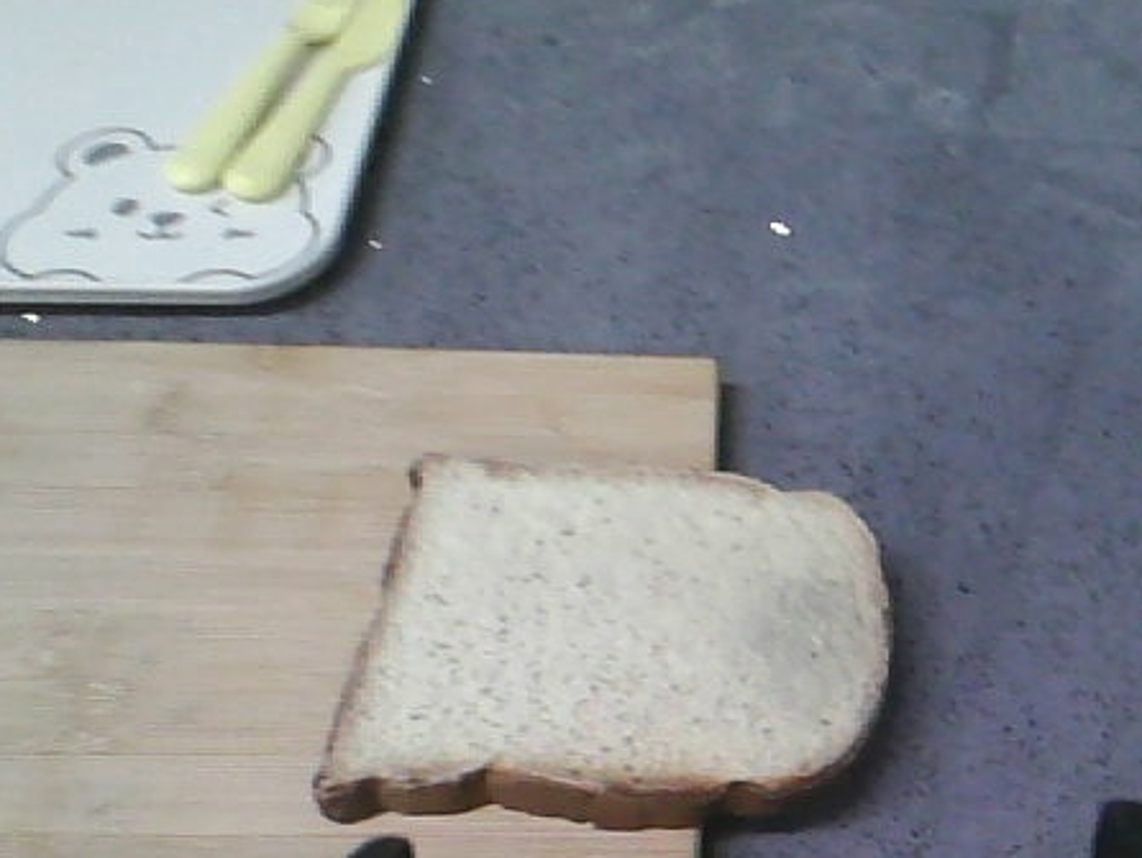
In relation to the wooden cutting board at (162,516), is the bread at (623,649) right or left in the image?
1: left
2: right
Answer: 2
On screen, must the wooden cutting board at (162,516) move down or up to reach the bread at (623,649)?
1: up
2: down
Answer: 2
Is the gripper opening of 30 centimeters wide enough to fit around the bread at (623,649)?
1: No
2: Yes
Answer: 2
